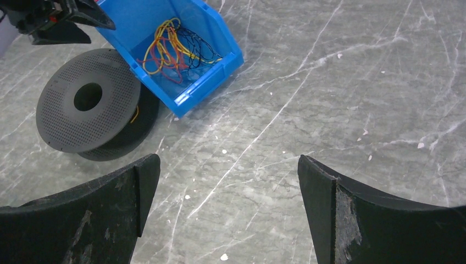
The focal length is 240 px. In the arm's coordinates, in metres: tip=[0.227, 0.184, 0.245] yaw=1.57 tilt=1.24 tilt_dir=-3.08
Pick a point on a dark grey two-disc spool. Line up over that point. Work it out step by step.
Dark grey two-disc spool: at (98, 107)
Going straight down, the gripper lands at: (260, 197)
Gap right in the picture ≈ -0.261 m
Gap up in the picture ≈ 0.142 m
Picture right, in the arm's axes = (cos(yaw), sin(yaw)) = (cos(1.57), sin(1.57)) = (0.001, 1.000)
Picture up, in the arm's axes = (-sin(yaw), cos(yaw)) = (-1.000, 0.001)
Move = gap right × picture right + gap up × picture up = -0.261 × (0.001, 1.000) + 0.142 × (-1.000, 0.001) = (-0.142, -0.261) m
Target = tip + move = (0.227, 0.184) + (-0.142, -0.261) = (0.085, -0.077) m
Distance to move = √((-0.142)² + (-0.261)²) = 0.297 m
Lined up to begin with (within 0.02 m)? 0.297 ≥ 0.02, so no
